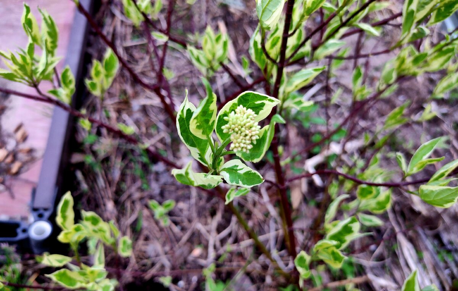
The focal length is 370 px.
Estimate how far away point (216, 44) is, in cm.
42.8
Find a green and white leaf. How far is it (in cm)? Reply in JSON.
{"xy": [188, 135], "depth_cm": 24.1}
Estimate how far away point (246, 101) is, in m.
0.24
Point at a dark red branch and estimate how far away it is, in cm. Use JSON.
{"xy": [358, 180], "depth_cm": 32.1}
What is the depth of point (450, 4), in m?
0.32
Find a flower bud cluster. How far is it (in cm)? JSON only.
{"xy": [242, 129], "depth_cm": 23.6}
